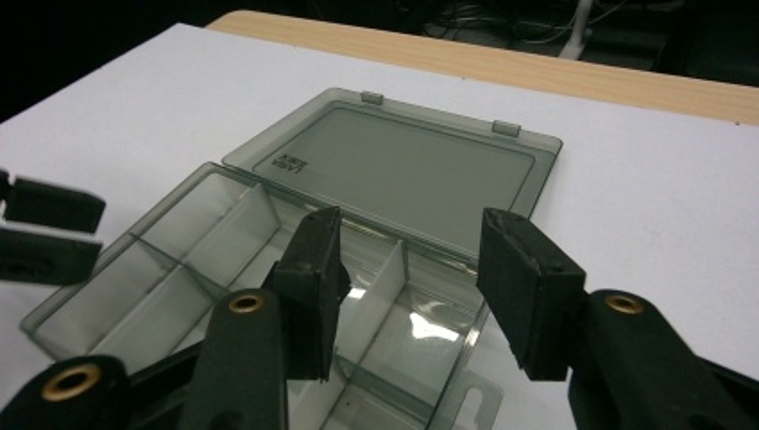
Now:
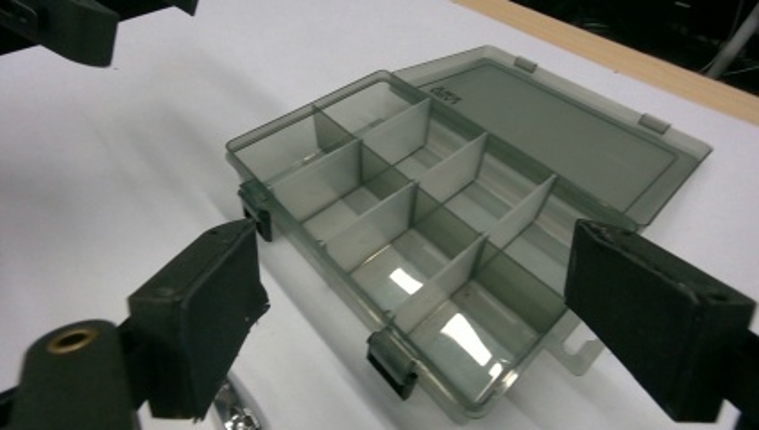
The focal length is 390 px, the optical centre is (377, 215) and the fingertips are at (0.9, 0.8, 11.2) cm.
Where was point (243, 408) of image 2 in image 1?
out of view
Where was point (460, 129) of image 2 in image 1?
[308, 203]
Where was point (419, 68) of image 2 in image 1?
[258, 140]
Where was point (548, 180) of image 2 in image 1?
[395, 247]
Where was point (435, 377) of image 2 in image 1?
out of view
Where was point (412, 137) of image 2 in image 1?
[260, 225]
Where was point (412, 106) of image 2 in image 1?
[243, 198]
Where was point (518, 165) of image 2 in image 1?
[365, 237]
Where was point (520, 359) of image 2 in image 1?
out of view
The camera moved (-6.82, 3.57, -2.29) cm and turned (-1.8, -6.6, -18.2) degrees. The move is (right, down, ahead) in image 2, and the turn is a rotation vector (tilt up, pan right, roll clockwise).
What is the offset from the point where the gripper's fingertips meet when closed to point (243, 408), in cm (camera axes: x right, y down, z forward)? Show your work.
In image 1: out of view, so can't triangulate
Depth ≈ 17.0 cm
Right of the camera = (x − centre x) × depth ÷ focal length = (243 − 377) × 17.0 ÷ 390 = -5.8 cm
Down from the camera = (y − centre y) × depth ÷ focal length = (408 − 215) × 17.0 ÷ 390 = 8.4 cm
Offset = (right, down, depth) − fingertips = (-5.8, 8.4, 17.0) − (0.9, 0.8, 11.2) = (-6.7, 7.6, 5.8) cm
Between the fingers? no
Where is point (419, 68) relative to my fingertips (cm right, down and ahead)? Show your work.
In image 1: (258, 140)
Lens distortion: small
Corrected for the turn = (258, 140) rotated by (1.8, 6.6, 18.2) degrees = (335, 103)
Parallax in x = 335 − 419 = -84 px
Pixels from centre = 335 − 377 = -42 px
Depth = (focal length × move right − pixels from centre × move ahead) ÷ parallax = (390 × (-6.82) − (-42) × (-2.29)) ÷ (-84) = (-2659.8 − 96.18) ÷ (-84) = -2755.98 ÷ (-84) = 32.8 cm
Right of the camera = (x − centre x) × depth ÷ focal length = (419 − 377) × 32.8 ÷ 390 = 3.5 cm
Down from the camera = (y − centre y) × depth ÷ focal length = (68 − 215) × 32.8 ÷ 390 = -12.4 cm
Offset = (right, down, depth) − fingertips = (3.5, -12.4, 32.8) − (0.9, 0.8, 11.2) = (2.6, -13.2, 21.6) cm
Between the fingers? no
